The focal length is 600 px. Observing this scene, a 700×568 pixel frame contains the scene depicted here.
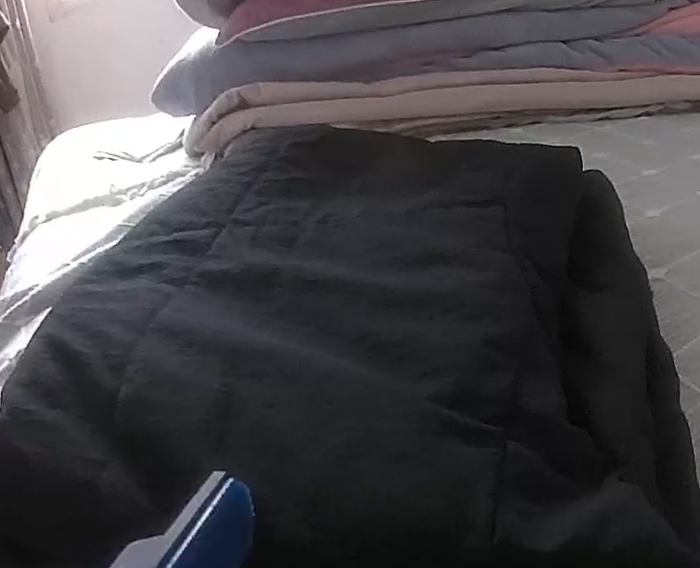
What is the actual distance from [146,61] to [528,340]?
121.74 inches

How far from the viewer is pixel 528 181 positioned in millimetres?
310

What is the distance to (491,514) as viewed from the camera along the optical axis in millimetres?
146

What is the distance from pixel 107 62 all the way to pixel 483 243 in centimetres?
305.1

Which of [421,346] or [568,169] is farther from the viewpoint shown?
[568,169]

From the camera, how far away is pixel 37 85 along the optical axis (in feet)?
8.608

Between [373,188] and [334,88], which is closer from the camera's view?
[373,188]

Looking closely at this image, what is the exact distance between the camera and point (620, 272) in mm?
261

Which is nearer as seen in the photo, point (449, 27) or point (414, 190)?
point (414, 190)

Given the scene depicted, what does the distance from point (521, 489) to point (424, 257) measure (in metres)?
0.125

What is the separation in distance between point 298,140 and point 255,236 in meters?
0.140

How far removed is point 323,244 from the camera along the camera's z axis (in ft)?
0.946

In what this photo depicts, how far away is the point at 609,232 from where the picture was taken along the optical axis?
0.293m

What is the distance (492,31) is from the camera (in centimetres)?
80.2

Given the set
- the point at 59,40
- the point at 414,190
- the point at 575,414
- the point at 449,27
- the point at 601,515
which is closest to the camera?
the point at 601,515

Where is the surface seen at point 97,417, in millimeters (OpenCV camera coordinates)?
(-99, 48, 211)

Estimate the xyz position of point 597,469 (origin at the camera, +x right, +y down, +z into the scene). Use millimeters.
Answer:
(74, 57, 164)

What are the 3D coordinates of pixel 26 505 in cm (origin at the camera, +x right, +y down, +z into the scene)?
(-13.3, 8.1, 19.9)

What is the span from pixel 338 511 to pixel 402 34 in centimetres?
78.6

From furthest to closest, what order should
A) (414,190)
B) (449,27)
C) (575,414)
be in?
1. (449,27)
2. (414,190)
3. (575,414)

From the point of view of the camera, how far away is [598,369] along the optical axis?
205mm

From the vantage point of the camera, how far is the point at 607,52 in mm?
764

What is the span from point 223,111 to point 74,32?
2.389 m
